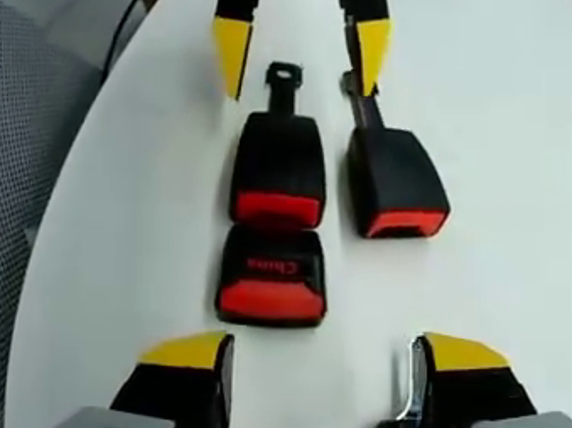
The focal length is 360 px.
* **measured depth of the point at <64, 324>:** 15.8 cm
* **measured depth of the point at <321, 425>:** 15.1 cm
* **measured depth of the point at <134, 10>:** 30.0 cm
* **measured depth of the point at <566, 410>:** 15.2 cm
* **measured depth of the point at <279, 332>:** 17.4 cm
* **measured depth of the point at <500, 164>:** 25.5 cm
